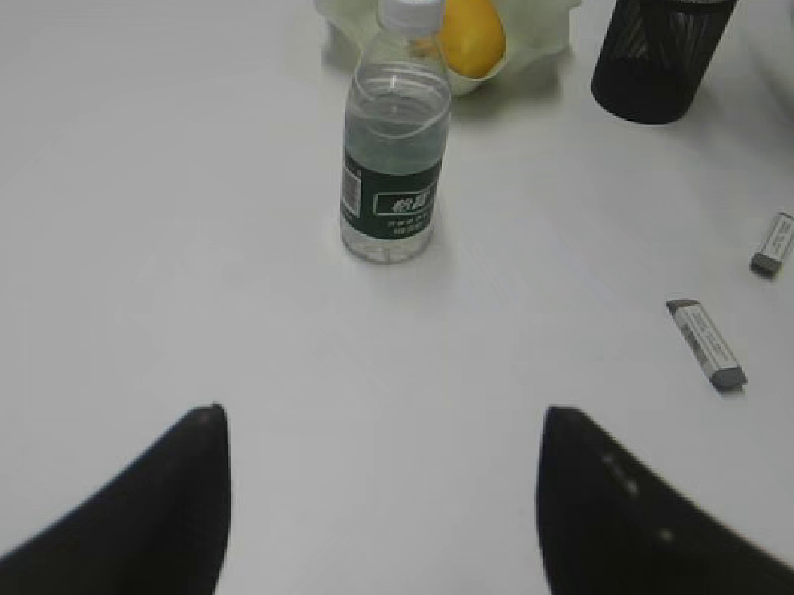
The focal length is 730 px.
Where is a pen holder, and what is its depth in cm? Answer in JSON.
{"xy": [666, 32], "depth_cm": 51.3}
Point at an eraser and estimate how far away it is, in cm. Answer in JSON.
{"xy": [715, 357], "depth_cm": 41.6}
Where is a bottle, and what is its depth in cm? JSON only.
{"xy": [400, 99], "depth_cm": 37.7}
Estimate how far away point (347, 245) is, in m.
0.47
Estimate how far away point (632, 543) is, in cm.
8.1
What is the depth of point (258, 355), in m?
0.41
